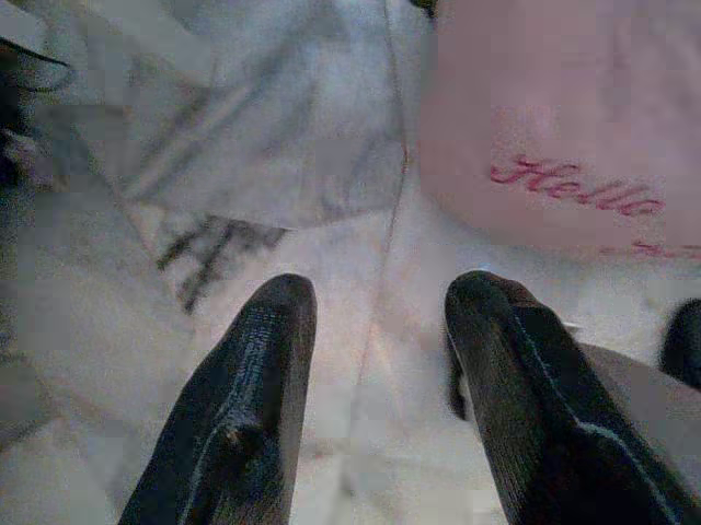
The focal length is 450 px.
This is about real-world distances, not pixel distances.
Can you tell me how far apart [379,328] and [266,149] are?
0.994 feet

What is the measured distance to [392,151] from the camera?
2.019ft

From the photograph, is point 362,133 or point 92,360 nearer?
point 362,133

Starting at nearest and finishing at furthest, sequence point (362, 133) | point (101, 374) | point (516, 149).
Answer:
point (516, 149) < point (362, 133) < point (101, 374)

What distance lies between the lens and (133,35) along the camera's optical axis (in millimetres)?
486

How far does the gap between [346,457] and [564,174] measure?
1.634 feet

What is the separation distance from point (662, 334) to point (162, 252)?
0.704m

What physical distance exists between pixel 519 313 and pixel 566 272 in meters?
0.564

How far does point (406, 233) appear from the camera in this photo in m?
0.618

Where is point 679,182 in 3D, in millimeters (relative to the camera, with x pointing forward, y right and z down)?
(330, 241, -59)

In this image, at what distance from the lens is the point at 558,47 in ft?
0.949

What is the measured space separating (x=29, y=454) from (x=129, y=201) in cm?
48.8

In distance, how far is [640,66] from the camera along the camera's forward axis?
283mm

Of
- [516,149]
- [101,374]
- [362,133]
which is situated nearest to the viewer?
[516,149]

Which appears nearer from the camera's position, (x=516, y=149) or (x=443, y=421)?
(x=516, y=149)

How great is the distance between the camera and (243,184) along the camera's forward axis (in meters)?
0.651

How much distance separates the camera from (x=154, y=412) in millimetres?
702

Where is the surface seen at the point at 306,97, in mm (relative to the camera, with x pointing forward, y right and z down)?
(628, -68, -230)

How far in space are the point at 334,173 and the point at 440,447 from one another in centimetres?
41.5

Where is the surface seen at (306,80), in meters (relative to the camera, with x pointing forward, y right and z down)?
(0.626, -0.067, -0.254)

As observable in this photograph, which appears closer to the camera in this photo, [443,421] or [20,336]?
[443,421]

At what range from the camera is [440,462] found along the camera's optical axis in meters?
0.632

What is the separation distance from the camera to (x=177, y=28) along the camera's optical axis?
1.823ft
